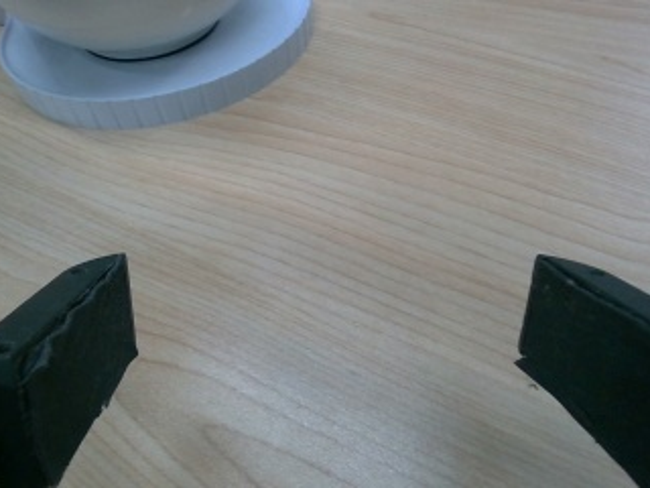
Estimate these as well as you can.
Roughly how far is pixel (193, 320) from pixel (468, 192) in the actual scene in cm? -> 10.8 centimeters
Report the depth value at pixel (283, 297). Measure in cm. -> 14.1 centimeters
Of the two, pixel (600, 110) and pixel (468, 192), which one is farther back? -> pixel (600, 110)
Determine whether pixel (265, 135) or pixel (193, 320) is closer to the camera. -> pixel (193, 320)
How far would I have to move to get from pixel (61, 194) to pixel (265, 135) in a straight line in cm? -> 8.6 centimeters
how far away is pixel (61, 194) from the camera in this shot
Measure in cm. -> 16.9 centimeters
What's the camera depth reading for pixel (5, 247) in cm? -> 15.4 centimeters
